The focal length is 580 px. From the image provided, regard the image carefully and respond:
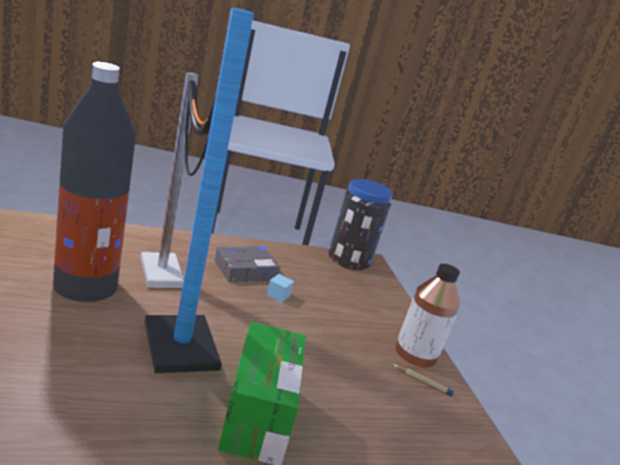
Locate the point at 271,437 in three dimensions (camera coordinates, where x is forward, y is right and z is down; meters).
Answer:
(0.590, -0.039, 0.210)

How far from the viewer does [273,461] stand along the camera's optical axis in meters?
0.60

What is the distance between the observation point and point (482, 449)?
709mm

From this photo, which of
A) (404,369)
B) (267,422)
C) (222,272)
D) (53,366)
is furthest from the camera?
(222,272)

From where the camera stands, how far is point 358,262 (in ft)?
3.43

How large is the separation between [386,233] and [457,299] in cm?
210.1

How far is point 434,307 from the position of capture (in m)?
0.80

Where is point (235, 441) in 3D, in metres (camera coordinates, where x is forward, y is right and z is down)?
(0.595, -0.077, 0.217)

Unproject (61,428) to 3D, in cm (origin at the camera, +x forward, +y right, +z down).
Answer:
(57.6, -25.3, 20.0)

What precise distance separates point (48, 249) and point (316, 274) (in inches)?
17.19

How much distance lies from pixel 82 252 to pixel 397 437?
45.8cm

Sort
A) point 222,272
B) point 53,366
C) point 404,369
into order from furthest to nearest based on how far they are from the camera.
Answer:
point 222,272 → point 404,369 → point 53,366

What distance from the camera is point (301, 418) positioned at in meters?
0.68

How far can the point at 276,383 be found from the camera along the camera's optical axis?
597 mm

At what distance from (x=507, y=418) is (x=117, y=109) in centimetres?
156.8

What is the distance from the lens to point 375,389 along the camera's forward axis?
76.1cm

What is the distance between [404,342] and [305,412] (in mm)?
212

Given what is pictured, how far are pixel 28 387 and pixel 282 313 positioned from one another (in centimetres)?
37.1

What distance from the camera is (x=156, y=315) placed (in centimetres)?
76.1

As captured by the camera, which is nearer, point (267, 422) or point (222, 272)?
point (267, 422)

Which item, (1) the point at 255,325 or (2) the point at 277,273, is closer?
(1) the point at 255,325

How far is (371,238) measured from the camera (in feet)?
3.38
